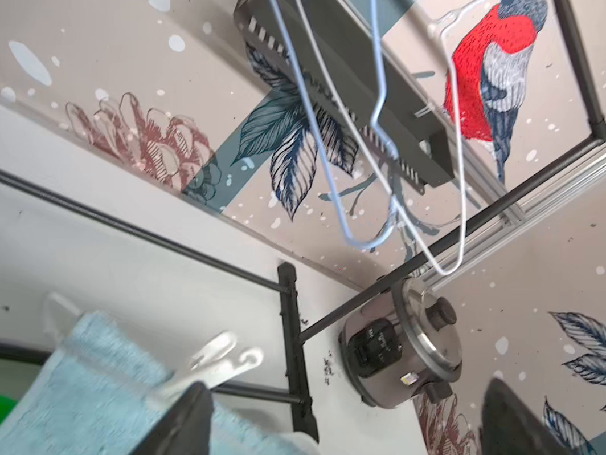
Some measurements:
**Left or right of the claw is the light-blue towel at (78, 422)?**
Left

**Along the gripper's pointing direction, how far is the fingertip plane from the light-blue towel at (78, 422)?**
7.5 centimetres

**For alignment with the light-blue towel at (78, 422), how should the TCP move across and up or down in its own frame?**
15.2 centimetres left, 12.8 centimetres down

